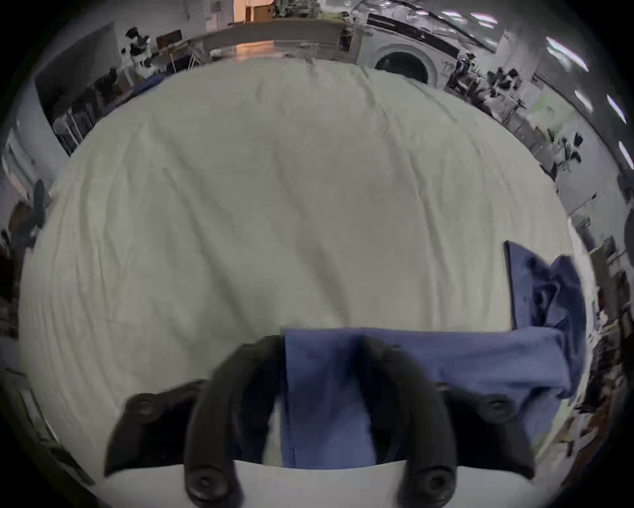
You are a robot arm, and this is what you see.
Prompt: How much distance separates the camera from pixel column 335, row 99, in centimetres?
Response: Looks like 22.0 centimetres.

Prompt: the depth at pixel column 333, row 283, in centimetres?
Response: The depth is 11.9 centimetres.

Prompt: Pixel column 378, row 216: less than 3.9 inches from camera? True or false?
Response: false

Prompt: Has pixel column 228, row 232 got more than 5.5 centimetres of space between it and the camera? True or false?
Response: true

